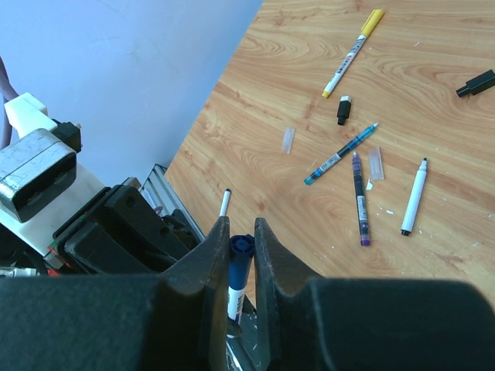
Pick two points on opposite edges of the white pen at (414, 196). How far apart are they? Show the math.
Actual size ≈ 8.6 cm
Endpoints: (405, 235), (425, 158)
Size in the image = √((425 − 405)² + (235 − 158)²) = 80 px
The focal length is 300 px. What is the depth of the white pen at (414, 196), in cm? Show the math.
Distance = focal length × actual size ÷ size in the image = 300 × 8.6 ÷ 80 = 32.2 cm
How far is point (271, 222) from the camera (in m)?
0.453
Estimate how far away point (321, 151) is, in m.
0.430
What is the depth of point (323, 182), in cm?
41.0
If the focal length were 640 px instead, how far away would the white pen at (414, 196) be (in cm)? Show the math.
Distance = focal length × actual size ÷ size in the image = 640 × 8.6 ÷ 80 = 68.8 cm
